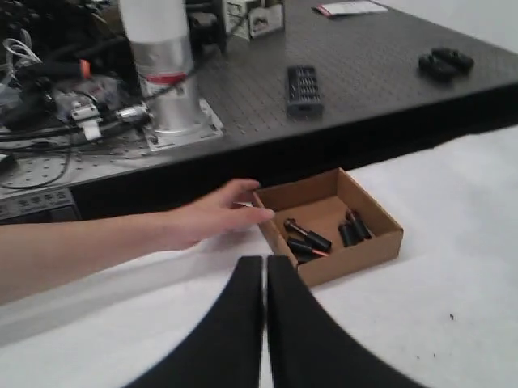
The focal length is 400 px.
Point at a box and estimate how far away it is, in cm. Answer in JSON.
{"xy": [317, 201], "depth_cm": 62.6}
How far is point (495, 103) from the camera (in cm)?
82.9
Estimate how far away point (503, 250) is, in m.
0.533
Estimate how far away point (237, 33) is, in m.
1.111
